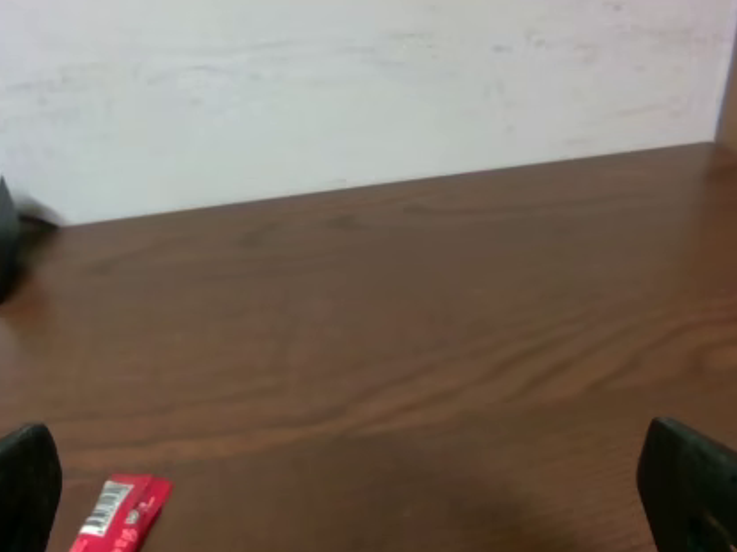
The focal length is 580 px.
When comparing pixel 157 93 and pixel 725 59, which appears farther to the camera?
pixel 725 59

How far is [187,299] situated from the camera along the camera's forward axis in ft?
1.46

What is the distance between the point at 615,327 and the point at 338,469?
0.21 meters

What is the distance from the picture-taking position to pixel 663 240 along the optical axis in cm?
48.6

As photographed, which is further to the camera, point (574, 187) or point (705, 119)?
point (705, 119)

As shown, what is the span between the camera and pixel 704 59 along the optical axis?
633 mm

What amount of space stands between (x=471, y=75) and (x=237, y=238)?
29.0 cm

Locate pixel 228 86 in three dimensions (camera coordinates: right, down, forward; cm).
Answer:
(-13.5, -18.2, 54.3)

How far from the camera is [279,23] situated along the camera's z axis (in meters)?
0.53

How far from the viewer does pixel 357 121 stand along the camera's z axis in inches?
23.14

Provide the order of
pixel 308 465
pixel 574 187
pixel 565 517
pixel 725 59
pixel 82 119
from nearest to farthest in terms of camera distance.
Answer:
1. pixel 565 517
2. pixel 308 465
3. pixel 82 119
4. pixel 574 187
5. pixel 725 59

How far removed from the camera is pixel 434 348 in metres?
0.38

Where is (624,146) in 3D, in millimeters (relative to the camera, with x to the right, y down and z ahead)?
(290, -148, 665)

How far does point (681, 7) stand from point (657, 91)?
0.08 meters

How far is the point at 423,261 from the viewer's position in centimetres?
47.5

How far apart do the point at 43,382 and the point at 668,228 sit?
0.50 m

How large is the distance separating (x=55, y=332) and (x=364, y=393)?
242 millimetres

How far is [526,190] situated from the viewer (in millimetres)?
587

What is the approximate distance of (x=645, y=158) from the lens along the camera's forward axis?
64.3 cm

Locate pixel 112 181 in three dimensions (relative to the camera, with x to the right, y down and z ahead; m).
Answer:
(-0.257, -0.095, 0.564)

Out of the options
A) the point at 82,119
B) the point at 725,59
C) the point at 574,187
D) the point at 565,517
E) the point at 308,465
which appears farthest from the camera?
the point at 725,59

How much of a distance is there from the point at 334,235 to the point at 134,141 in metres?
0.22

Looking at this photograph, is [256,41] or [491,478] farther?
[256,41]
